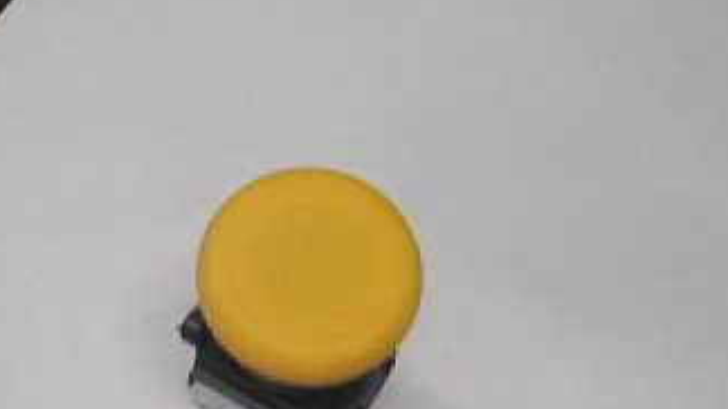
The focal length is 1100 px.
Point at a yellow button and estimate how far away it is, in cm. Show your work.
Position in the image: (308, 261)
Opposite edges: (198, 277), (421, 277)
Size in the image = 421 - 198 = 223 px
Physical size: about 3.7 cm
Distance from the camera = focal length * physical size / size in the image = 1100 * 3.7 / 223 = 18.3 cm
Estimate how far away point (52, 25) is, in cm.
27.8
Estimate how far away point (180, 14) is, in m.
0.28
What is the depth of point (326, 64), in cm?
28.6
